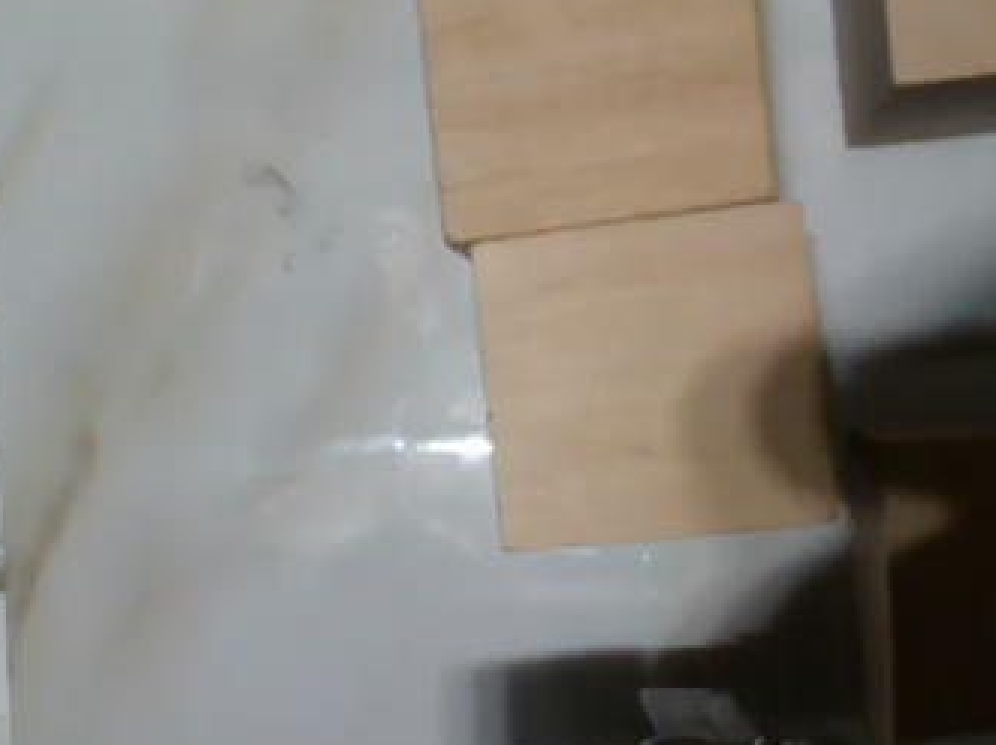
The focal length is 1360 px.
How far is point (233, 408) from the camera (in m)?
0.263
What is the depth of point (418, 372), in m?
0.258
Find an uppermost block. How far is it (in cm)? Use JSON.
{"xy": [593, 34], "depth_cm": 20.4}
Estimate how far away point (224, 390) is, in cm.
26.3
